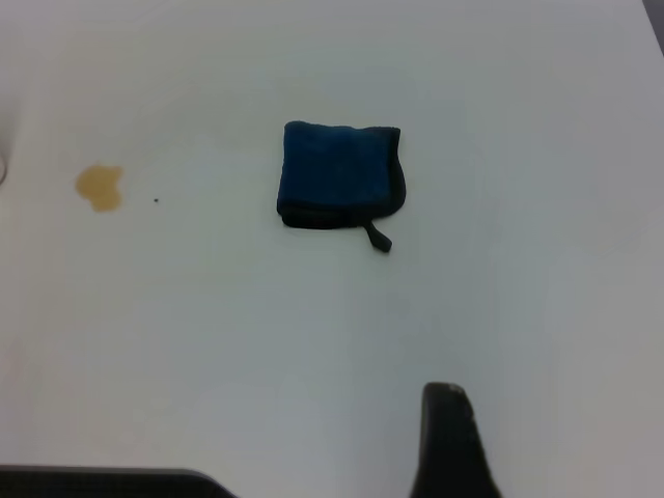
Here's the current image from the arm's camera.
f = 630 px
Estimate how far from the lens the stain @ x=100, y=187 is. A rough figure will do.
24 inches
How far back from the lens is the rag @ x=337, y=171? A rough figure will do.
23 inches
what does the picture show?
a folded dark blue cloth with a small tab sits on a white surface, with a light-brown stain to its left and dark gripper parts at the bottom edge.
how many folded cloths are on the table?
there's one folded cloth.
